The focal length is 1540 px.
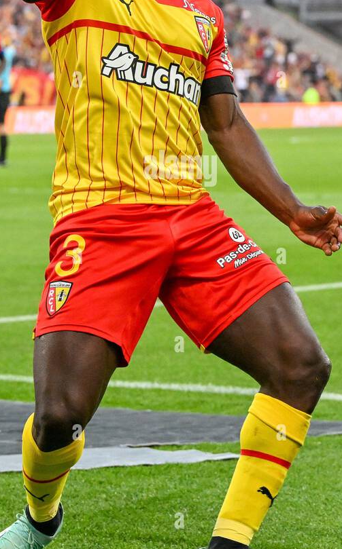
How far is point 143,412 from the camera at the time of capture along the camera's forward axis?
7.46m

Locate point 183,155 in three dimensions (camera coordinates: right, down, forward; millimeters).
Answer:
(41, -379, 4901)

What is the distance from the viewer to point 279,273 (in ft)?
16.1

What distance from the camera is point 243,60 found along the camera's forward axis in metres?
52.0

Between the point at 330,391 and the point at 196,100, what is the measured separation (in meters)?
3.42

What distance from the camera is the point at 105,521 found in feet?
18.0

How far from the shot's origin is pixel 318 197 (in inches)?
776

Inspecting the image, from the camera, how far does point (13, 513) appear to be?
557cm

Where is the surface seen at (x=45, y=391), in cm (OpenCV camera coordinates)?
(-37, 34, 457)

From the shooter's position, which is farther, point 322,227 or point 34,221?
point 34,221

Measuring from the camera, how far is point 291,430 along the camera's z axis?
478 cm

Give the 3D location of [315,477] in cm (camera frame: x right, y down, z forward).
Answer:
(57, 81, 616)

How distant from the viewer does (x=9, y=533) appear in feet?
16.1

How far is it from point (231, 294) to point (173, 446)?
2.03 m

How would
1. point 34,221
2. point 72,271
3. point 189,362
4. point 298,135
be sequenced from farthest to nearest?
point 298,135, point 34,221, point 189,362, point 72,271

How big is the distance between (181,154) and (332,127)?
39.9 meters

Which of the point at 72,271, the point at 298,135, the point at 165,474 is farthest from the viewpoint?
the point at 298,135

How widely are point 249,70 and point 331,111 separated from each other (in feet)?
18.2

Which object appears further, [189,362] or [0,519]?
[189,362]

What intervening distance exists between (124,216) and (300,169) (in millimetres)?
20060

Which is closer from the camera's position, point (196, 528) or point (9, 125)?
point (196, 528)

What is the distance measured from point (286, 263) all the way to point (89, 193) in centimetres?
900

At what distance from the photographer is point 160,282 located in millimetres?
4792
